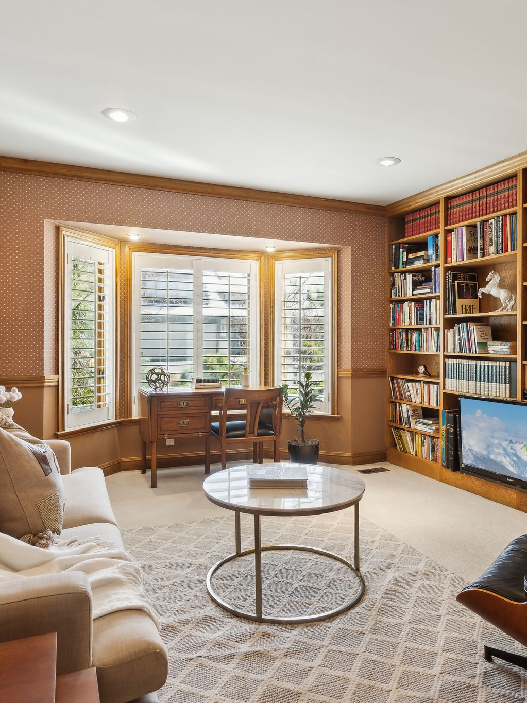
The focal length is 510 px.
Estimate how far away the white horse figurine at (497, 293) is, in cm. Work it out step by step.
Endpoints: (487, 275), (513, 309)
True size ≈ 33.8 cm
Apparent size = sqrt((513 - 487)^2 + (309 - 275)^2) = 43 px
Depth = focal length * true size / apparent size = 510 * 33.8 / 43 = 400.9 cm
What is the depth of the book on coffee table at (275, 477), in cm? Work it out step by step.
Endpoints: (249, 475), (307, 476)
True size ≈ 31.1 cm
Apparent size = sqrt((307 - 249)^2 + (476 - 475)^2) = 58 px
Depth = focal length * true size / apparent size = 510 * 31.1 / 58 = 273.5 cm
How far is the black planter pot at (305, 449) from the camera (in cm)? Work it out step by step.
Endpoints: (288, 450), (319, 450)
True size ≈ 29.0 cm
Apparent size = 319 - 288 = 31 px
Depth = focal length * true size / apparent size = 510 * 29.0 / 31 = 477.1 cm
